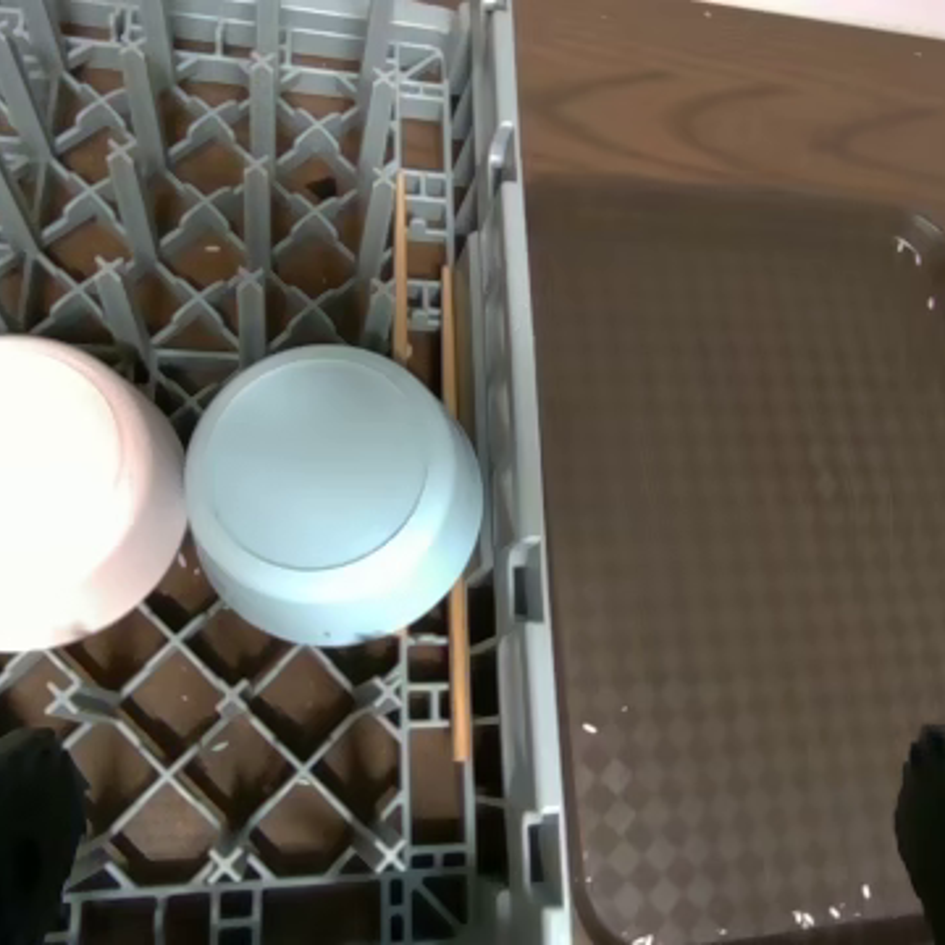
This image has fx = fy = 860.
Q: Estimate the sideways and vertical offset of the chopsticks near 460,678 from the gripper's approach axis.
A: left by 6 mm / down by 173 mm
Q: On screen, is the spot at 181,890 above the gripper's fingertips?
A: no
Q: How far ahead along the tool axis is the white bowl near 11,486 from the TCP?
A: 185 mm
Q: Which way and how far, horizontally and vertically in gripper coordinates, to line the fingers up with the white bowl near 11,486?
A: left by 157 mm / down by 58 mm
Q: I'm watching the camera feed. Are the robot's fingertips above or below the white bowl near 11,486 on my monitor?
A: below
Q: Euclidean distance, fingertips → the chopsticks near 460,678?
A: 285 mm
